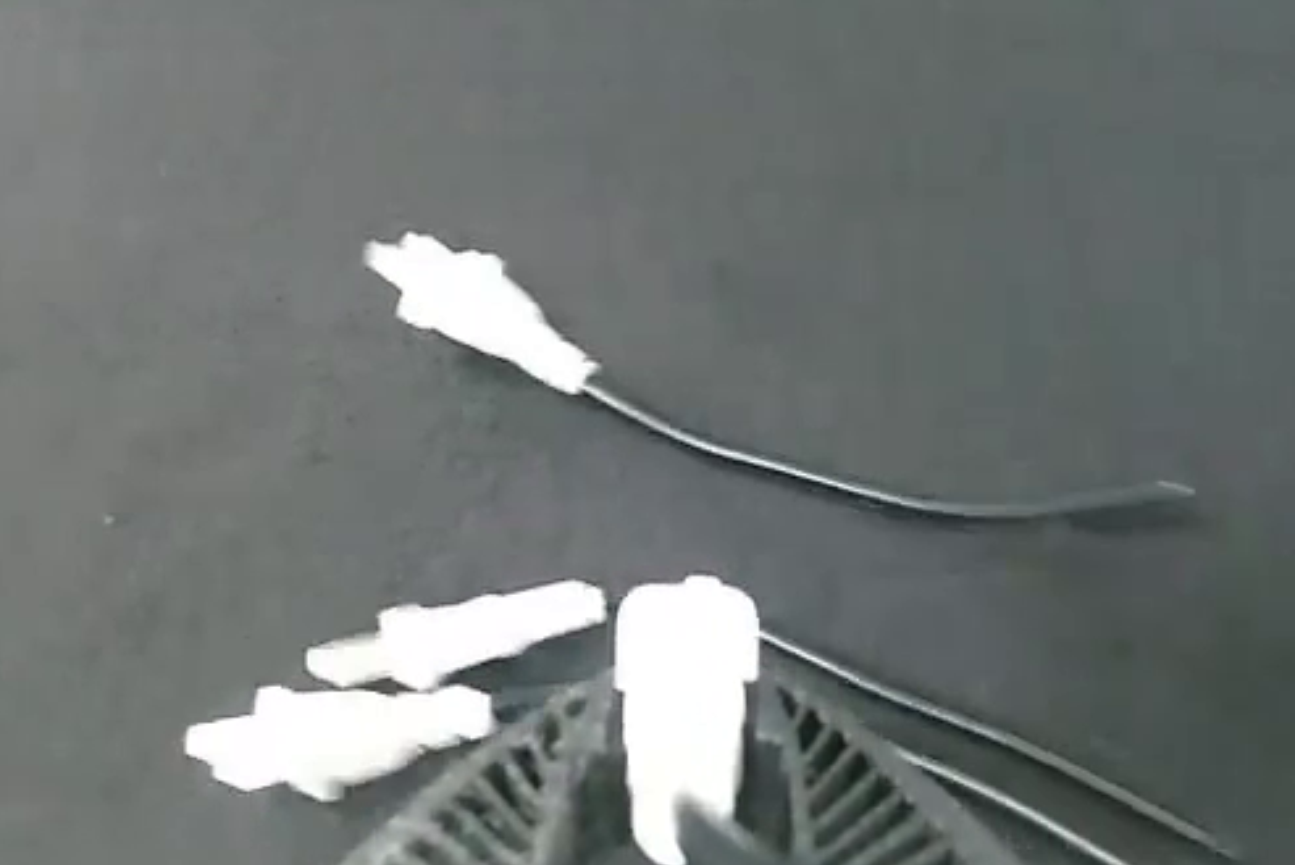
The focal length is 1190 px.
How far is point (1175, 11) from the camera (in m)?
0.263
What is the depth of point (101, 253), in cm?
29.1
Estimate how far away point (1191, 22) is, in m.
0.262
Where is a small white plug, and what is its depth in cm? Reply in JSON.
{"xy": [313, 740], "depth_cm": 22.6}
